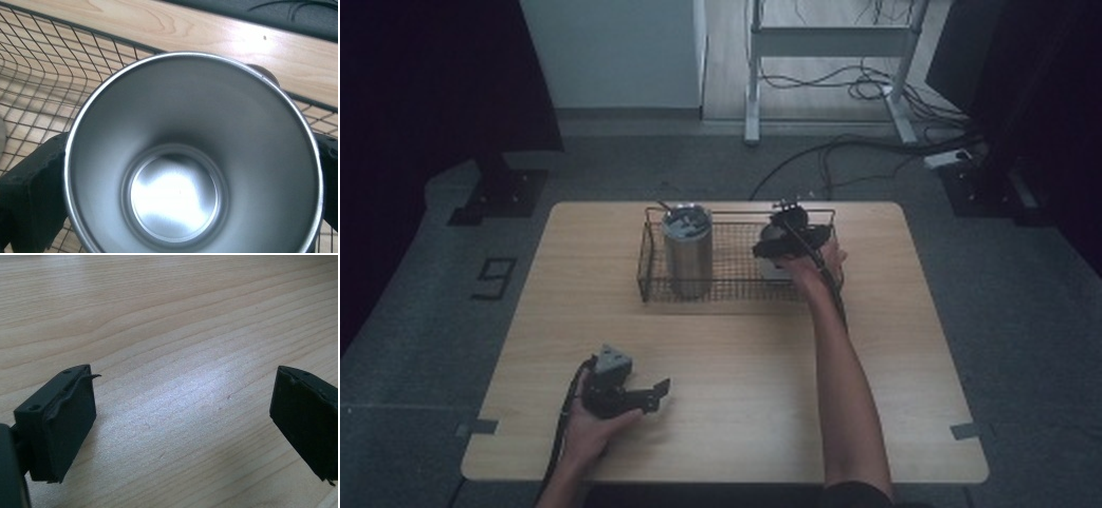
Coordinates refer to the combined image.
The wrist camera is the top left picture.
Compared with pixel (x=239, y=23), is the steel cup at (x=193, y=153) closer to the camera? yes
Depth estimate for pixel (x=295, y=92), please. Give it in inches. Somewhere near 8.5in.
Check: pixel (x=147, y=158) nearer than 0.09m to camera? no
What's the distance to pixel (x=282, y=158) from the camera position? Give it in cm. Pixel (x=282, y=158) sits about 8.5cm away.
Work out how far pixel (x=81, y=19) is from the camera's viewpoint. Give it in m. Around 0.239m.
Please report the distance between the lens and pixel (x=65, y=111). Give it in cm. Approximately 19.2cm.
